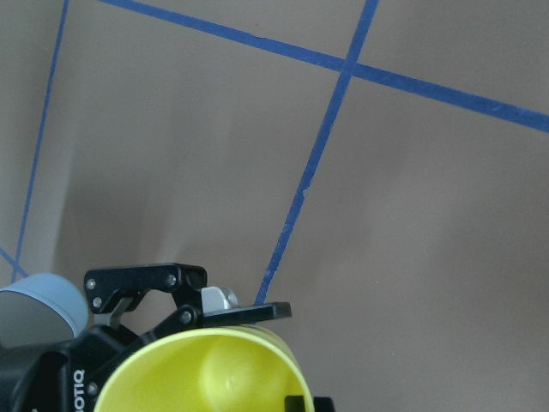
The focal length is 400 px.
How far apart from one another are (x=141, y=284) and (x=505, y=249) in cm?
22.5

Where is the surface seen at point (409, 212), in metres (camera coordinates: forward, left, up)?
(0.286, -0.097, -0.006)

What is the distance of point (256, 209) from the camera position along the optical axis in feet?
1.14

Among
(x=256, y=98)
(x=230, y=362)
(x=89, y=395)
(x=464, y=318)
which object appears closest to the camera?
(x=89, y=395)

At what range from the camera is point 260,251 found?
0.35 metres

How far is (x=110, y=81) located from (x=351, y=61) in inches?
10.69

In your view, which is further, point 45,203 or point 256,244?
point 45,203

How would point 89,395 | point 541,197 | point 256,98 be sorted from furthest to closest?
point 256,98 → point 541,197 → point 89,395

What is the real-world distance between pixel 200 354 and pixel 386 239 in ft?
0.53

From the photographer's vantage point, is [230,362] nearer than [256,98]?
Yes

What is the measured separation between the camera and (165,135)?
394 mm

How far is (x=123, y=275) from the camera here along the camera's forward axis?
20.3 cm

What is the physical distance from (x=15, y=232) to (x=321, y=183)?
46.7cm

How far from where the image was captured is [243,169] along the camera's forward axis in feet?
1.15

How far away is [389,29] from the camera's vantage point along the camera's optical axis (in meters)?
0.29

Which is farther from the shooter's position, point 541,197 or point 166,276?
point 541,197

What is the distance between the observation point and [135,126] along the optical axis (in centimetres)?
41.5

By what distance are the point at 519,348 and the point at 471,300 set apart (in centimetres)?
3.9

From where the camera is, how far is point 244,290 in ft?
1.18

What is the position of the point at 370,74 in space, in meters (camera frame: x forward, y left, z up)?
(0.292, -0.070, 0.096)

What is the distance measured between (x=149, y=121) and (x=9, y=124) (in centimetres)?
27.0

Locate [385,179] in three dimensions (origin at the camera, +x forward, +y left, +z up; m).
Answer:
(0.293, -0.082, 0.018)

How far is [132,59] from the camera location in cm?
41.1
